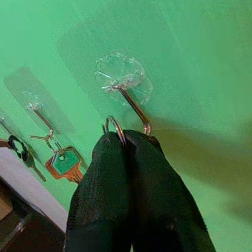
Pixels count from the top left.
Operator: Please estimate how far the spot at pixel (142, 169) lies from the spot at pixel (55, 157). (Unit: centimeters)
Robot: About 11.4 centimeters, straight-line.
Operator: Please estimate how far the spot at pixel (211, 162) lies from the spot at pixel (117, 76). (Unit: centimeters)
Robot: About 5.3 centimeters, straight-line.
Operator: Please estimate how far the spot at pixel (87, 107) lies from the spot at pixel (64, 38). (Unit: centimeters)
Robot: About 3.9 centimeters, straight-line.
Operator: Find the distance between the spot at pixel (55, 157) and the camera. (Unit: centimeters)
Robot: Around 17.4 centimeters.
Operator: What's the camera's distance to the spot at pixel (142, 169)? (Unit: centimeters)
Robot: About 7.6 centimeters from the camera.
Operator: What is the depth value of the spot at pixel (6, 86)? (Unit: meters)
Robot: Somewhere near 0.168 meters.
